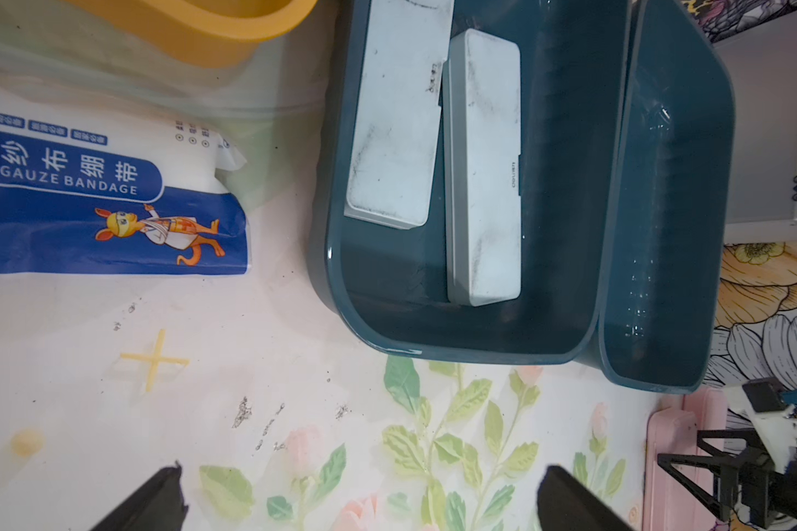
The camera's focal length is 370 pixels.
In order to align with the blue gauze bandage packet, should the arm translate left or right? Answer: Left
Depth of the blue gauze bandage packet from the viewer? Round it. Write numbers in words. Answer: Six inches
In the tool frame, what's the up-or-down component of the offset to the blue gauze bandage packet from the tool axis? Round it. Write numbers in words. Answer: Two inches up
